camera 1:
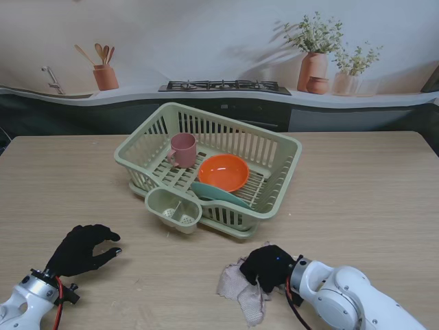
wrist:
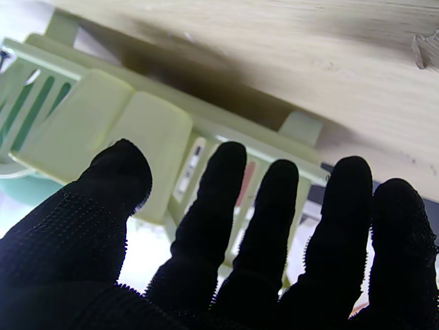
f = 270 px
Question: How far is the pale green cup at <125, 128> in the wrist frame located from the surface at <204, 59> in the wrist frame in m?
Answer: 0.105

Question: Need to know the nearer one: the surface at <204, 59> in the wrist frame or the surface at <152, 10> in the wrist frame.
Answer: surface at <152, 10> in the wrist frame

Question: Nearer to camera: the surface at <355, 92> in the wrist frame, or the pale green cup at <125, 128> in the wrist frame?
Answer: surface at <355, 92> in the wrist frame

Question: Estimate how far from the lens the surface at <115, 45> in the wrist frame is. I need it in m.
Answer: 0.368

